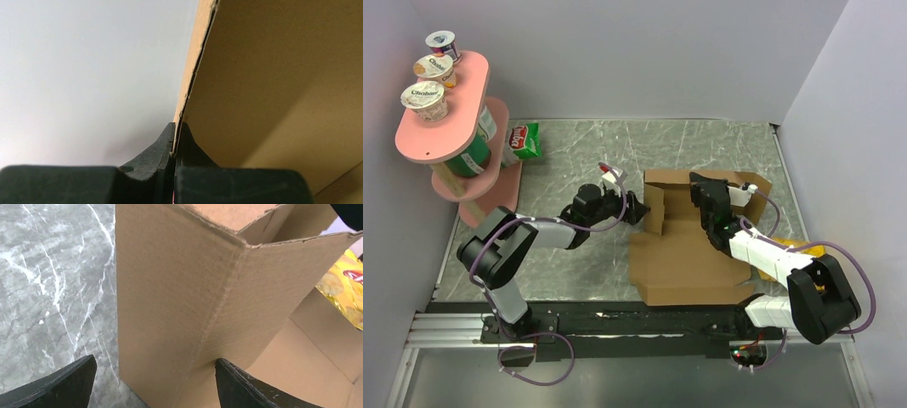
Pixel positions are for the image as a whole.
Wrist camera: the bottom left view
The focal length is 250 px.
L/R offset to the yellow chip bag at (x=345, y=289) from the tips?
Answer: 30.2 cm right
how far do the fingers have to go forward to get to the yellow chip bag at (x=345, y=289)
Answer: approx. 23.3 cm
